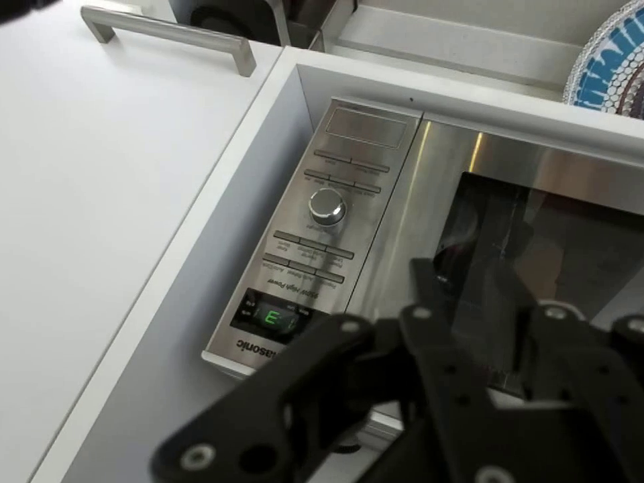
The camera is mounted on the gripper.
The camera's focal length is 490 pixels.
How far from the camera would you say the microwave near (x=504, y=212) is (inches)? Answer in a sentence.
Relative to the camera, the microwave near (x=504, y=212) sits at a depth of 16.7 inches.
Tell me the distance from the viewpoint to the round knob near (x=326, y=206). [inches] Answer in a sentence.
The distance between the lens and the round knob near (x=326, y=206) is 15.4 inches.
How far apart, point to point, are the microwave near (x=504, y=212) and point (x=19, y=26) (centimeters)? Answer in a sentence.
The direct distance between the microwave near (x=504, y=212) and point (x=19, y=26) works out to 53.8 centimeters.
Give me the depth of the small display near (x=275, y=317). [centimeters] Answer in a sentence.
The z-distance from the camera to the small display near (x=275, y=317) is 37.0 centimeters.
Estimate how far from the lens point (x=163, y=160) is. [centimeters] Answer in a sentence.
Point (x=163, y=160) has a depth from the camera of 44.5 centimeters.
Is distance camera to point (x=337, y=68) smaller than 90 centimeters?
Yes.
